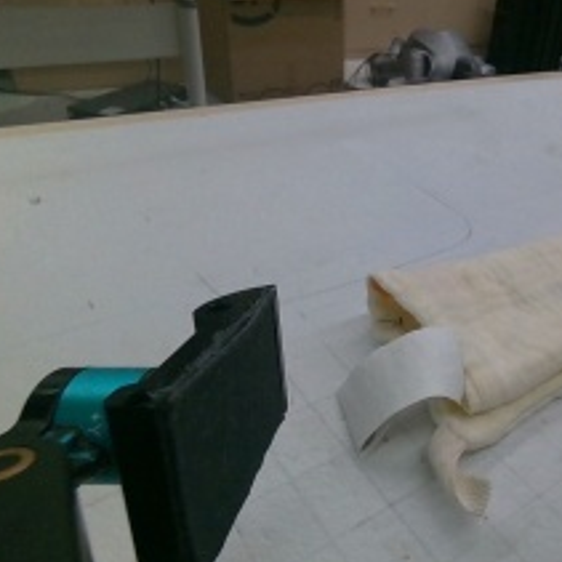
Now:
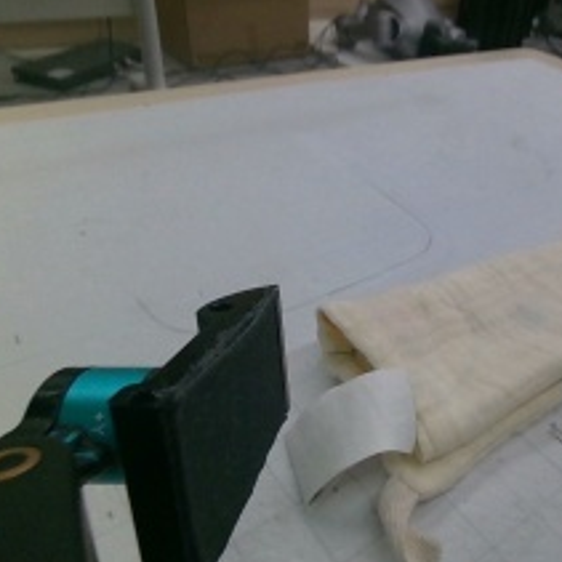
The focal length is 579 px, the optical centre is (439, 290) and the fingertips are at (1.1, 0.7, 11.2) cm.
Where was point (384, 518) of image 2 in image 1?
[435, 461]
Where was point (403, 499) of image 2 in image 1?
[452, 445]
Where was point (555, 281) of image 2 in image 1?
out of view
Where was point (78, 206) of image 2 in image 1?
[143, 197]
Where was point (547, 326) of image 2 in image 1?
out of view
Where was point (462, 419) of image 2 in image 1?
[507, 376]
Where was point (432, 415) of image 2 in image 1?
[478, 370]
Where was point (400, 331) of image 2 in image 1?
[446, 299]
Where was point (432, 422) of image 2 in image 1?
[479, 376]
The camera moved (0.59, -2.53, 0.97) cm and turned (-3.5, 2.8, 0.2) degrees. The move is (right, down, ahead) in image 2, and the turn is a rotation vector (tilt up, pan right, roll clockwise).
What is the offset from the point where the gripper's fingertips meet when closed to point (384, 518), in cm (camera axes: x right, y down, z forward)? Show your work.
Match in image 1: (435, 461)
Lens distortion: small
Without the rotation = (435, 461) rotated by (3.5, -2.8, -0.2) degrees = (407, 423)
Parallax in y = 423 - 518 = -95 px
Pixels from centre = 423 - 290 = 133 px
Depth = (focal length * move down - pixels from centre * move ahead) / parallax = (579 * (-2.53) - 133 * 0.97) / (-95) = (-1464.87 - 129.01) / (-95) = -1593.88 / (-95) = 16.8 cm
Right of the camera = (x - centre x) * depth / focal length = (384 - 439) * 16.8 / 579 = -1.6 cm
Down from the camera = (y - centre y) * depth / focal length = (518 - 290) * 16.8 / 579 = 6.6 cm
From the fingertips = (right, down, depth) - fingertips = (-1.6, 6.6, 16.8) - (1.1, 0.7, 11.2) = (-2.7, 5.9, 5.6) cm
Would the fingertips close on that exact spot? no
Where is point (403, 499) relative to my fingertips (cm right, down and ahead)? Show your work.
Match in image 1: (452, 445)
Lens distortion: small
Without the rotation = (452, 445) rotated by (3.5, -2.8, -0.2) degrees = (424, 408)
Parallax in y = 408 - 499 = -91 px
Pixels from centre = 408 - 290 = 118 px
Depth = (focal length * move down - pixels from centre * move ahead) / parallax = (579 * (-2.53) - 118 * 0.97) / (-91) = (-1464.87 - 114.46) / (-91) = -1579.33 / (-91) = 17.4 cm
Right of the camera = (x - centre x) * depth / focal length = (403 - 439) * 17.4 / 579 = -1.1 cm
Down from the camera = (y - centre y) * depth / focal length = (499 - 290) * 17.4 / 579 = 6.3 cm
From the fingertips = (right, down, depth) - fingertips = (-1.1, 6.3, 17.4) - (1.1, 0.7, 11.2) = (-2.2, 5.6, 6.2) cm
Would the fingertips close on that exact spot? no
